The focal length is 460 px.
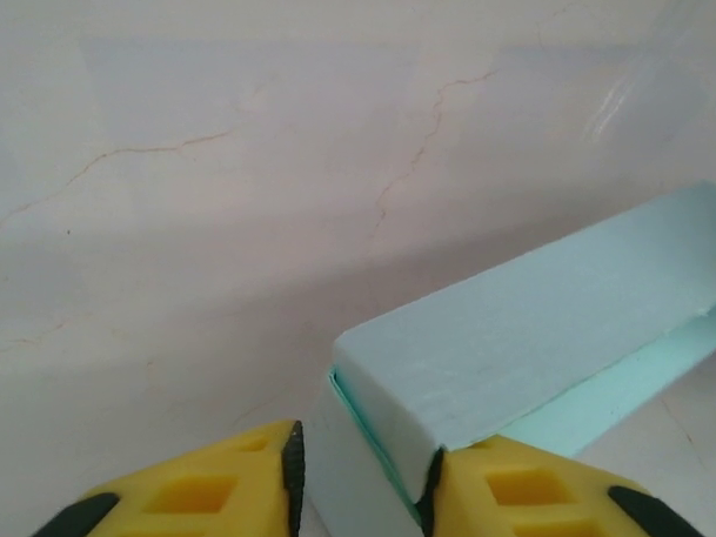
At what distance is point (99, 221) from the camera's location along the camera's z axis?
0.748 ft

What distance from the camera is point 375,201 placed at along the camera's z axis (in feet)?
0.88

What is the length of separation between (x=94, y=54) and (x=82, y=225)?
0.14 meters

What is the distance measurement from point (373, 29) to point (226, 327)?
0.947 ft

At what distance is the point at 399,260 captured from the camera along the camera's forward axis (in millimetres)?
248

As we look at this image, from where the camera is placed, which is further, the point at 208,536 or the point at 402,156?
the point at 402,156

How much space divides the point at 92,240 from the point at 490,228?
0.701 feet

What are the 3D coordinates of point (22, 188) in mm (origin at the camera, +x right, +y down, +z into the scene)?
(-169, -40, 231)

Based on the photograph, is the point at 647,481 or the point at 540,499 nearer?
the point at 540,499

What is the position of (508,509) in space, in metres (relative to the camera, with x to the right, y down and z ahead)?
(0.019, 0.031, 0.059)

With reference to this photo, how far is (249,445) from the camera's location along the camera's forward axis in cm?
7.9

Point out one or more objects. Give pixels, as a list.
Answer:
- paper box [532, 331]

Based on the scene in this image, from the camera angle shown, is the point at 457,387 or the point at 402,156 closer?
the point at 457,387

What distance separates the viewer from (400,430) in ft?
0.27

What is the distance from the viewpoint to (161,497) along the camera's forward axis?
0.207 ft

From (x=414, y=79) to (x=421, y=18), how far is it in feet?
0.32

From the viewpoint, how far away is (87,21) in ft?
1.04

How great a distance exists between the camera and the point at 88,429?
175 millimetres
